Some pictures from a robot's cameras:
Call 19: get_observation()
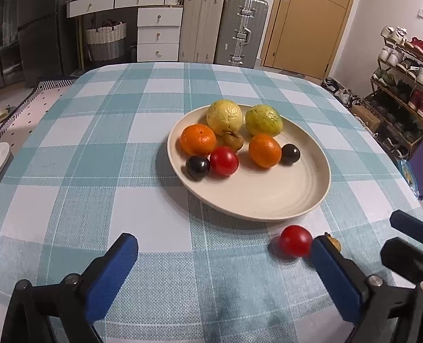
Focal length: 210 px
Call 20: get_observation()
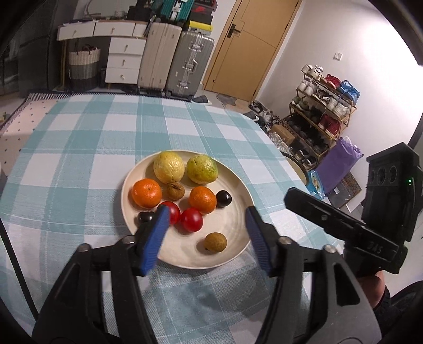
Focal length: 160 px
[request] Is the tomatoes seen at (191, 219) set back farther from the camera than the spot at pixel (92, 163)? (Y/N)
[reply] N
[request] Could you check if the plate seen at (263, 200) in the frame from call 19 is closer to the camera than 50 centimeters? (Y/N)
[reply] Y
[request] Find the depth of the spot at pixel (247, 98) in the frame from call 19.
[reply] It's about 44.5 centimeters away.
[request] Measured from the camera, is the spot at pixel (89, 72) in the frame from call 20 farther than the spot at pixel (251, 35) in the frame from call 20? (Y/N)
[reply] N
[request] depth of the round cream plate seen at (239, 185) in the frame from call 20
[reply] Around 32.0 centimeters.
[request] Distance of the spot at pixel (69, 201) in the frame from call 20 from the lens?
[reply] It's roughly 18.9 centimeters from the lens.
